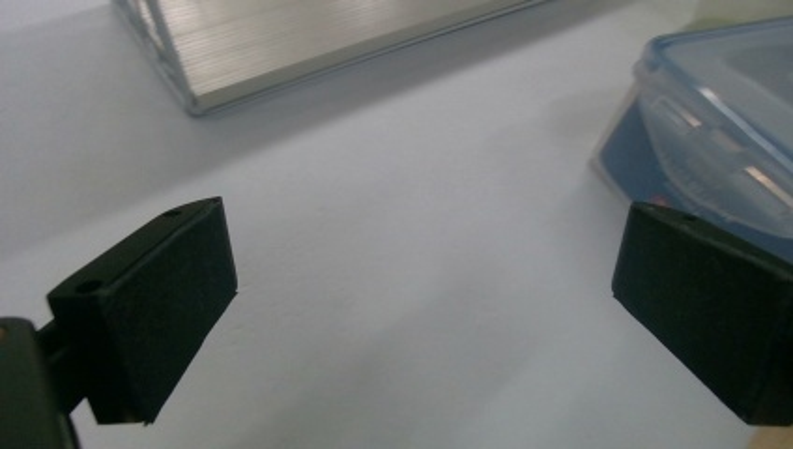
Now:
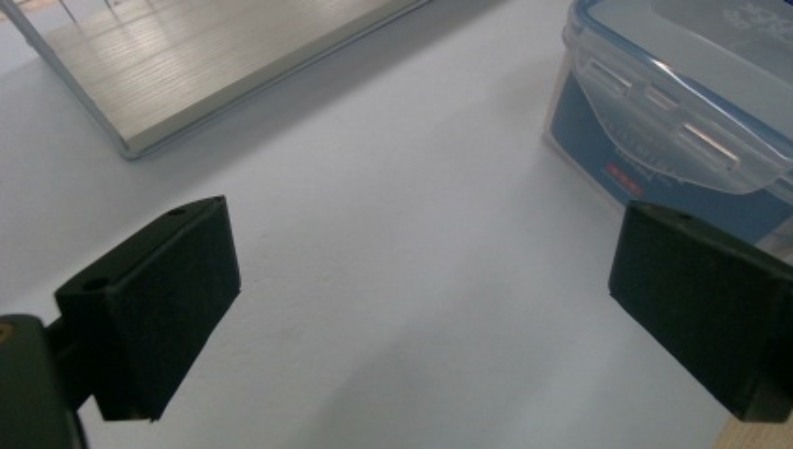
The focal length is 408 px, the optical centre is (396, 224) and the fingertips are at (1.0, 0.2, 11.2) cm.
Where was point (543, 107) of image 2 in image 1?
[596, 133]
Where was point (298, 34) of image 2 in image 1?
[369, 26]
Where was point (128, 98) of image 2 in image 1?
[200, 57]
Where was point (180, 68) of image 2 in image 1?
[252, 37]
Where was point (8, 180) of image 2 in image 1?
[71, 116]
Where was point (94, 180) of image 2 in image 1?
[157, 130]
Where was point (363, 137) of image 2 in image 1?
[419, 134]
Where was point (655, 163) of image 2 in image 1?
[706, 200]
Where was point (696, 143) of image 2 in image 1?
[754, 186]
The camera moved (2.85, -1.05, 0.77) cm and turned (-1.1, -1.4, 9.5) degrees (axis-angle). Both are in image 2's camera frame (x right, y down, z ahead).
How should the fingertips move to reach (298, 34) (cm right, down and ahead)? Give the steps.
Same point in image 1: (369, 26)
Lens distortion: small
Without the rotation = (369, 26) rotated by (1.1, 1.4, -9.5) degrees = (346, 23)
Disparity in x = 346 − 298 = 48 px
Pixels from centre = 346 − 396 = -50 px
Depth = (focal length × move right − pixels from centre × move ahead) ÷ disparity = (408 × 2.85 − (-50) × 0.77) ÷ 48 = (1162.8 − (-38.5)) ÷ 48 = 1201.3 ÷ 48 = 25.0 cm
Right of the camera ≈ -6.1 cm
Down from the camera ≈ -11.8 cm
Offset = (right, down, depth) − fingertips = (-6.1, -11.8, 25.0) − (1.0, 0.2, 11.2) = (-7.1, -12.0, 13.8) cm
Between the fingers? no
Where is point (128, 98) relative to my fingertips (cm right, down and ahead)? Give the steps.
Same point in image 1: (200, 57)
Lens distortion: small
Without the rotation = (200, 57) rotated by (1.1, 1.4, -9.5) degrees = (185, 84)
Disparity in x = 185 − 128 = 57 px
Pixels from centre = 185 − 396 = -211 px
Depth = (focal length × move right − pixels from centre × move ahead) ÷ disparity = (408 × 2.85 − (-211) × 0.77) ÷ 57 = (1162.8 − (-162.47)) ÷ 57 = 1325.27 ÷ 57 = 23.3 cm
Right of the camera ≈ -15.6 cm
Down from the camera ≈ -7.3 cm
Offset = (right, down, depth) − fingertips = (-15.6, -7.3, 23.3) − (1.0, 0.2, 11.2) = (-16.6, -7.5, 12.1) cm
Between the fingers? no
